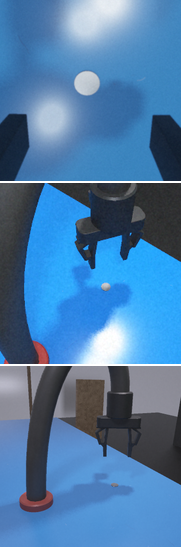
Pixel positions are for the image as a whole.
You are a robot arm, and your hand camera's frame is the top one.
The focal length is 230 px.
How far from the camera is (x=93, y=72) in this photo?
0.709 feet

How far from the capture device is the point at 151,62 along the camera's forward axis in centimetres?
21.6

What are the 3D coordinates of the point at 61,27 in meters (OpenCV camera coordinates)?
(-0.026, -0.056, 0.203)

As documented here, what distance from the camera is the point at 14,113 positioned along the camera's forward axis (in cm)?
23.0

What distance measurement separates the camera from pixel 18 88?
0.726 ft

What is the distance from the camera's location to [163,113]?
235 millimetres

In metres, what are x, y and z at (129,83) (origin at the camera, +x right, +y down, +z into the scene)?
(0.039, -0.007, 0.223)

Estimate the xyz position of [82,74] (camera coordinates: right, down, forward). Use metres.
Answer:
(-0.007, -0.016, 0.216)

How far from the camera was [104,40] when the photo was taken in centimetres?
20.8

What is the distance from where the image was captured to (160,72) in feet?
0.721

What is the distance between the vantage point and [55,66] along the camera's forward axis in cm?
21.5

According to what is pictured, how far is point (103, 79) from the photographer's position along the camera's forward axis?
22.0 centimetres
